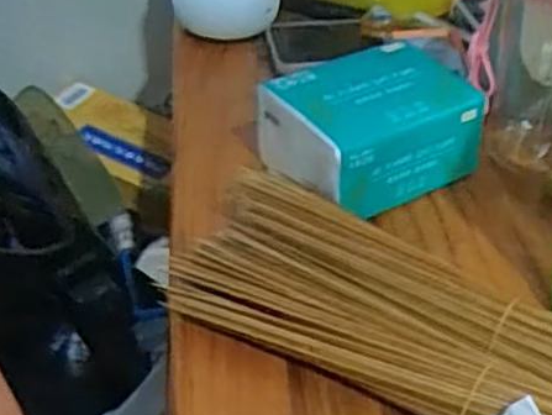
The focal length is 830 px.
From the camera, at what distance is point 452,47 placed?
2.061 feet

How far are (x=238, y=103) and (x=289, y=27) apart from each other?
0.413 ft

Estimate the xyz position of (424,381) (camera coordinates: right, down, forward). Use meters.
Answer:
(0.070, 0.083, 0.387)

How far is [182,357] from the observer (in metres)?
0.45

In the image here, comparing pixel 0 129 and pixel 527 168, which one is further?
pixel 0 129

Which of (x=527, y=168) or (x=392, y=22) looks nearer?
(x=527, y=168)

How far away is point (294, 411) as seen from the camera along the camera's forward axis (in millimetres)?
415

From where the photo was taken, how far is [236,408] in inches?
16.54

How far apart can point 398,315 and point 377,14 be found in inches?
13.10

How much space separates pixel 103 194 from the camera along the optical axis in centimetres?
89.1

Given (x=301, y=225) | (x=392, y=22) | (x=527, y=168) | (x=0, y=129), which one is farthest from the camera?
(x=0, y=129)

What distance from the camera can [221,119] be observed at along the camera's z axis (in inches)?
24.30

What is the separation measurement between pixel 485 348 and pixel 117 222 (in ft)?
1.82

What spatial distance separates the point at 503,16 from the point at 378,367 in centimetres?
24.3

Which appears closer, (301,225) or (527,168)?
(301,225)

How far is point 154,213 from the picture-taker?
2.835 feet

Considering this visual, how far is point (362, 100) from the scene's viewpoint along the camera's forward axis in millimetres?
514

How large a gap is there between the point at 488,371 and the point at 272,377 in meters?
0.12

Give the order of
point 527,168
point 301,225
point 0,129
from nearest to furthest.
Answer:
1. point 301,225
2. point 527,168
3. point 0,129

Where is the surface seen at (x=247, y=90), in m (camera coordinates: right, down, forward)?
(-0.020, -0.089, 0.645)

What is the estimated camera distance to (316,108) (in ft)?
1.66

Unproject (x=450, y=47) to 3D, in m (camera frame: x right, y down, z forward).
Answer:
(0.133, -0.122, 0.625)

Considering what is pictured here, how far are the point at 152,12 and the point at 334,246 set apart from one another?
1.797ft
